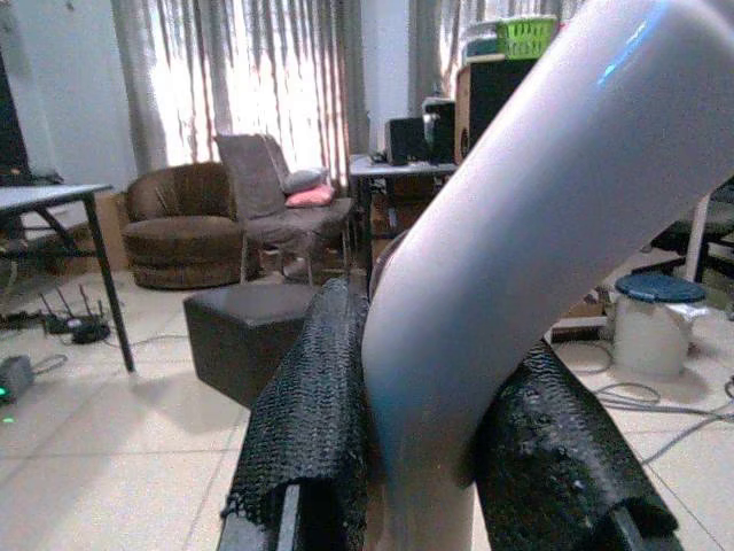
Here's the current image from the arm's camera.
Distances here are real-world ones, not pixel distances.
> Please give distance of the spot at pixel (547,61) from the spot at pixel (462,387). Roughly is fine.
~0.05 m
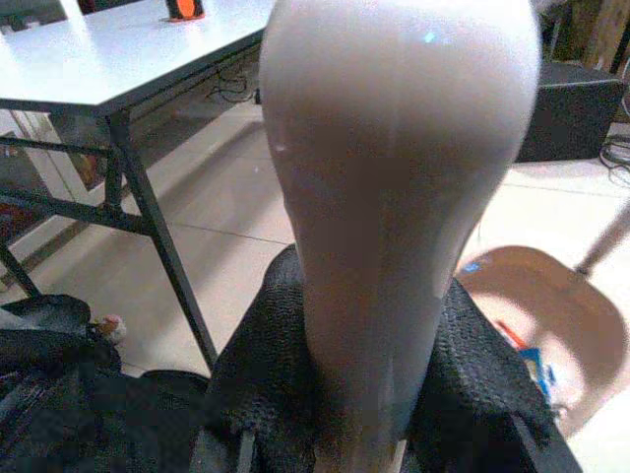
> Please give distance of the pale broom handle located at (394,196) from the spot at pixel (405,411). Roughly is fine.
~0.04 m
